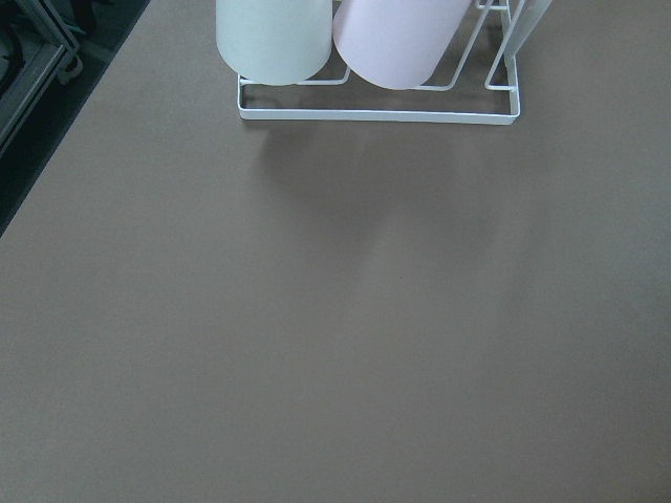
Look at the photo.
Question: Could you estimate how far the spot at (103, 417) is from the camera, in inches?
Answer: 13

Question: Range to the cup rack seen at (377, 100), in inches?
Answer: 16

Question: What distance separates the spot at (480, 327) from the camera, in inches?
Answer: 15

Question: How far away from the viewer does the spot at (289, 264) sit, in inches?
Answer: 15

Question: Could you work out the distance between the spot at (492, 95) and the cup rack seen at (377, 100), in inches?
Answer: 4

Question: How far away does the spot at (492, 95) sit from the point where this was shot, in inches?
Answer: 16

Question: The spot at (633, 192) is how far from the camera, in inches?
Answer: 16

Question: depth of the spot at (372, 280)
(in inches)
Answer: 15

